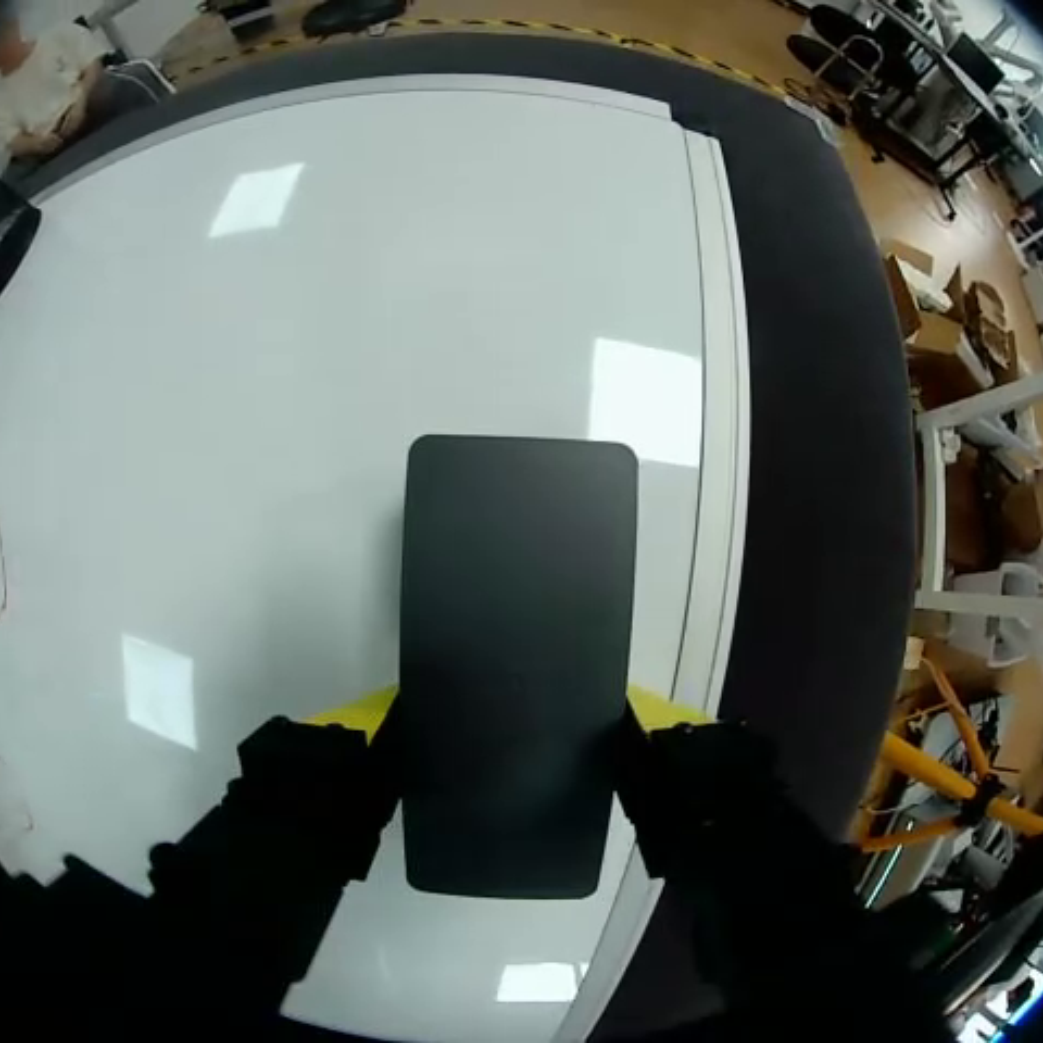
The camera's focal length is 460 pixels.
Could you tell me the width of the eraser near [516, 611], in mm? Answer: 46
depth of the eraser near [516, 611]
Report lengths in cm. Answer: 8.8
